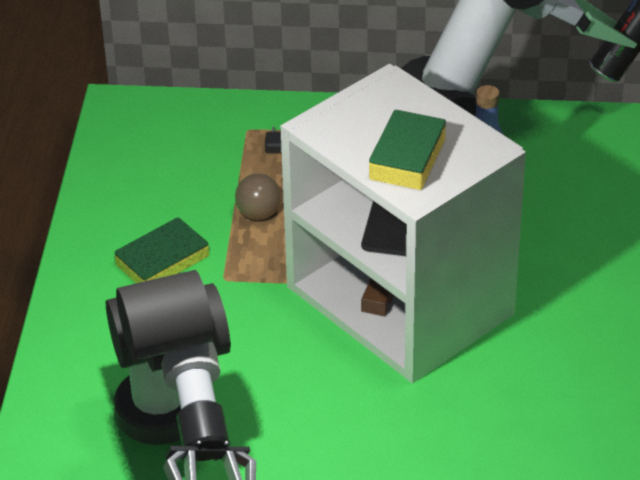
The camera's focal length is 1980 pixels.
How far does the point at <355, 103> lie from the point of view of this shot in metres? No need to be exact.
approx. 2.6 metres
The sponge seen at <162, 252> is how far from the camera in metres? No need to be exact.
approx. 2.8 metres
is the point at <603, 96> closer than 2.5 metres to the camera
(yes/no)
no
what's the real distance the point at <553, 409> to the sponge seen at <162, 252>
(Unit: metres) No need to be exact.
approx. 0.6 metres
